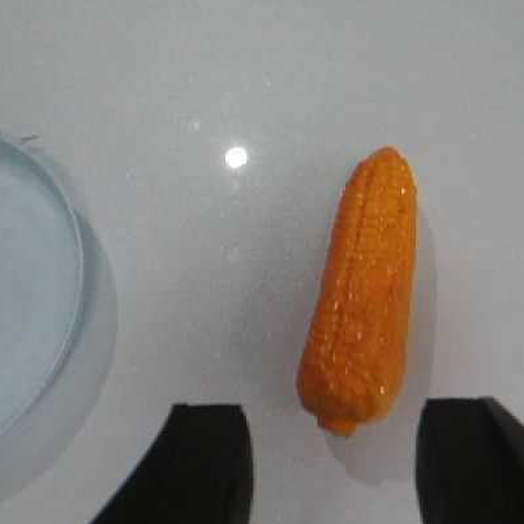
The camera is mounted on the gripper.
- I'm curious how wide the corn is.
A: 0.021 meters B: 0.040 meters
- B
